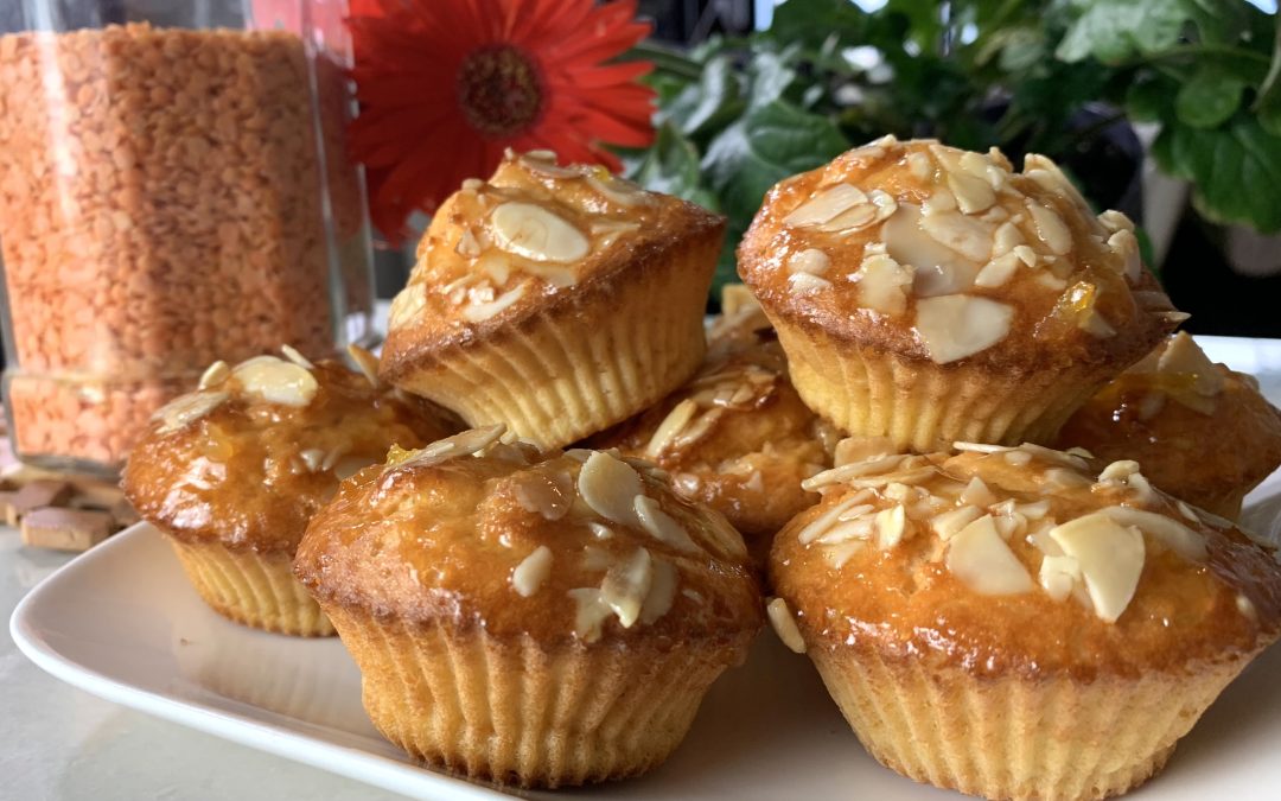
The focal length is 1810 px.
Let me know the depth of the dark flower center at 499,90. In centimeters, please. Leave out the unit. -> 45.8
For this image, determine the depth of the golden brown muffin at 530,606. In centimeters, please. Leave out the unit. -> 27.7
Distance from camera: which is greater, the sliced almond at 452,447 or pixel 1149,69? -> pixel 1149,69
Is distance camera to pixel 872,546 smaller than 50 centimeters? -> Yes.
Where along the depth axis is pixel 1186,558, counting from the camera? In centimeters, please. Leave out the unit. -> 28.2
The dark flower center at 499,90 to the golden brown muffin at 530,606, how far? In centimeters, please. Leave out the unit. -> 21.2
